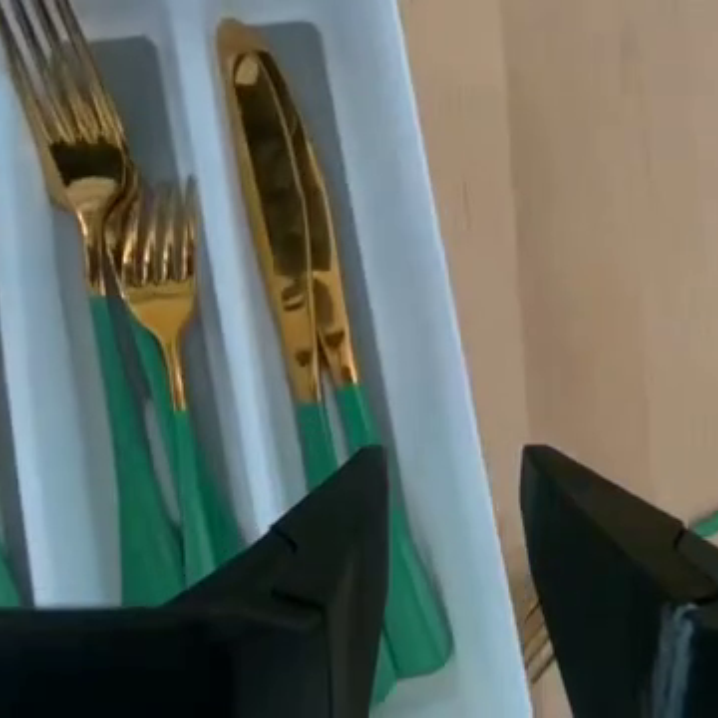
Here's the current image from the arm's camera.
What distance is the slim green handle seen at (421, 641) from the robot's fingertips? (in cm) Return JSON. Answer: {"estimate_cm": 13.3}
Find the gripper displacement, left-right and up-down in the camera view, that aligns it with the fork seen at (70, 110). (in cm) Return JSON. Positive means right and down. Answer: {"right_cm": -11.3, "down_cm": -5.8}
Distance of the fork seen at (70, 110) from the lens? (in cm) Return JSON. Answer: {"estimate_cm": 20.1}
